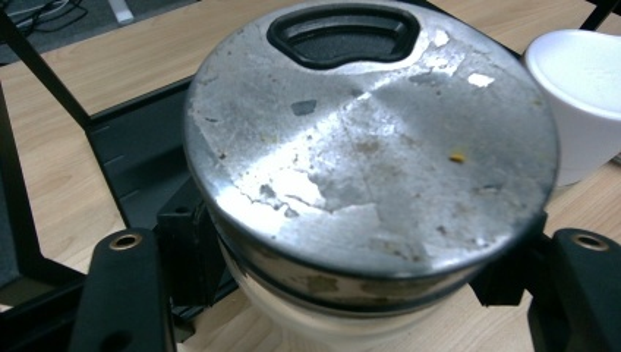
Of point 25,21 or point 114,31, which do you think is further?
point 25,21

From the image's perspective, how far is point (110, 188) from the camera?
238 millimetres

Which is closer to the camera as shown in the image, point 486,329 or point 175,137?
point 486,329

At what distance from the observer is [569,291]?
0.187 ft

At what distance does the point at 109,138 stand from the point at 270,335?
0.206 metres

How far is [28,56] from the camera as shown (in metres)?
0.212

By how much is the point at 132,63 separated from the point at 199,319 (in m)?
0.280

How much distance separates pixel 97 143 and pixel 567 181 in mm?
326

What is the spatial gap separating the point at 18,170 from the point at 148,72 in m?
0.264

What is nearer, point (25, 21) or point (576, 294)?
point (576, 294)

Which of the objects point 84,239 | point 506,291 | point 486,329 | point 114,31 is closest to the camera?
point 506,291

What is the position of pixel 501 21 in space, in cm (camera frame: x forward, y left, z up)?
(38.5, -23.6, 18.9)

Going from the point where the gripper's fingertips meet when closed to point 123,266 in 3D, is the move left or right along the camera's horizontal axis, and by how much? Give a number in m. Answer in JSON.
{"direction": "left", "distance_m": 0.047}

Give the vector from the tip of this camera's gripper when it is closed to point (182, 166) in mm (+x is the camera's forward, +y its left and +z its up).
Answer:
(136, 110, 14)

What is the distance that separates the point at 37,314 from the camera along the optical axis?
6.2 centimetres

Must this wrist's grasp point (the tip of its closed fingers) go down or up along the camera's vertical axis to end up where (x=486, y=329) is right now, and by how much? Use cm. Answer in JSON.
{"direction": "down", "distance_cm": 9.0}

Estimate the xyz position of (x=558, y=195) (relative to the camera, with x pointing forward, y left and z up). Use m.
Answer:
(0.252, -0.200, -0.016)

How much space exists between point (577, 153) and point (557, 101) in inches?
1.18

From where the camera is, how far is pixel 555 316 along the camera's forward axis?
0.064 meters

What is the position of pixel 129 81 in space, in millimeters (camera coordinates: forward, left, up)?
(324, 185, 97)

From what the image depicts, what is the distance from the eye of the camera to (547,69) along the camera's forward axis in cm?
13.5

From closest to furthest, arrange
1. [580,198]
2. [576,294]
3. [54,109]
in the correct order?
[576,294], [580,198], [54,109]

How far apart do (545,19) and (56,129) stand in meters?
0.554

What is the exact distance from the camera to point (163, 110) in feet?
0.928

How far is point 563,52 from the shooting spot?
142mm

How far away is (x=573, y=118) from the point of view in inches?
5.00

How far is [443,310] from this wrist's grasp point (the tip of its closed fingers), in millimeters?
144
